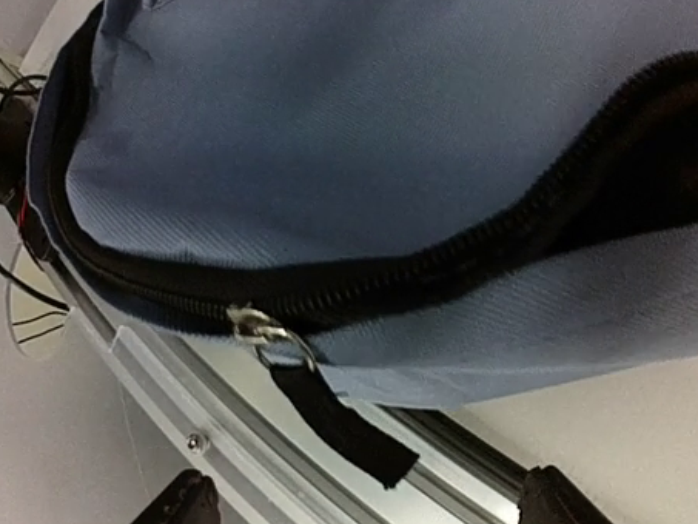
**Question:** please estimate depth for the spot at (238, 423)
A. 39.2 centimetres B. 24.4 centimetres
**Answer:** B. 24.4 centimetres

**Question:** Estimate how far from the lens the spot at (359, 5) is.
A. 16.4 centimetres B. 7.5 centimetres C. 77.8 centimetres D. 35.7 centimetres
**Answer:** A. 16.4 centimetres

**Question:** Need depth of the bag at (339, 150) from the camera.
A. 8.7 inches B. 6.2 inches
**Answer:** B. 6.2 inches

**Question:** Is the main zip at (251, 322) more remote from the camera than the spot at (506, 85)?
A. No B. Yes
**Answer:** A. No

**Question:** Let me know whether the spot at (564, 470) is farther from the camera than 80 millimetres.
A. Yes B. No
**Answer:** A. Yes

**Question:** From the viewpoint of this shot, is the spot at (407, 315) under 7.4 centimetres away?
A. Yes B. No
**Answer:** B. No

